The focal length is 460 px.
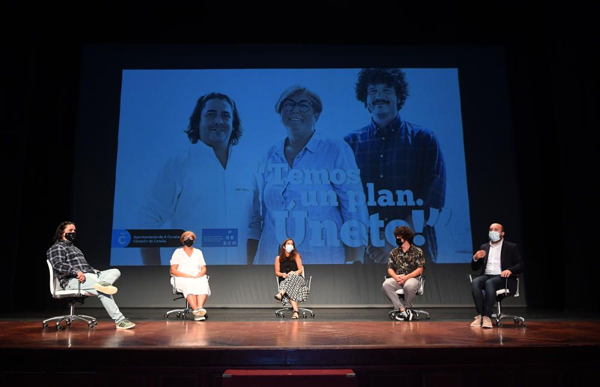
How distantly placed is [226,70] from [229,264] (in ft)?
9.45

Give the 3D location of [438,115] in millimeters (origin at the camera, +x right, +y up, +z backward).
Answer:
(2039, 1145, -6762)

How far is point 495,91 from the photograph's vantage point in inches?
270

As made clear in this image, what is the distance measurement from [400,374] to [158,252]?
15.0 feet

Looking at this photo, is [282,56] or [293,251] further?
[282,56]

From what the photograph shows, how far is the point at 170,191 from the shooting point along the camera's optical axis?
21.7 ft

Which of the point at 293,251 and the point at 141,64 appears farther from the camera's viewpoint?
the point at 141,64

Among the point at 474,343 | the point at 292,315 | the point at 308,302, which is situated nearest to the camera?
the point at 474,343

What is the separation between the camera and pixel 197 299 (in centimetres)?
526

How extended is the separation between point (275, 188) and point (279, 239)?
28.2 inches

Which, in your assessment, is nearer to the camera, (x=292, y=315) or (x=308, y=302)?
(x=292, y=315)

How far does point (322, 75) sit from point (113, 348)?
5137 millimetres

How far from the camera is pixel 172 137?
673cm

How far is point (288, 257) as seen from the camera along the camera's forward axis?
557 centimetres

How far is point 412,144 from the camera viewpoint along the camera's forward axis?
21.9 ft

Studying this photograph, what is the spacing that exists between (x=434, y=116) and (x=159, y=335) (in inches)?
195

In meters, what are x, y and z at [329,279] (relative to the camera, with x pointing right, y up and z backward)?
(0.42, -1.21, -6.45)

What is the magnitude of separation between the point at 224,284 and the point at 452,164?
3.68 meters

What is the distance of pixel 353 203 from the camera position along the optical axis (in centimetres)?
649

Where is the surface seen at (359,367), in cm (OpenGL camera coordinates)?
(35, -102, -269)

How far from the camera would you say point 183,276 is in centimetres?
516

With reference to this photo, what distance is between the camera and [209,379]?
104 inches

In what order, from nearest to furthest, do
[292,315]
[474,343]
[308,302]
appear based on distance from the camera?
1. [474,343]
2. [292,315]
3. [308,302]
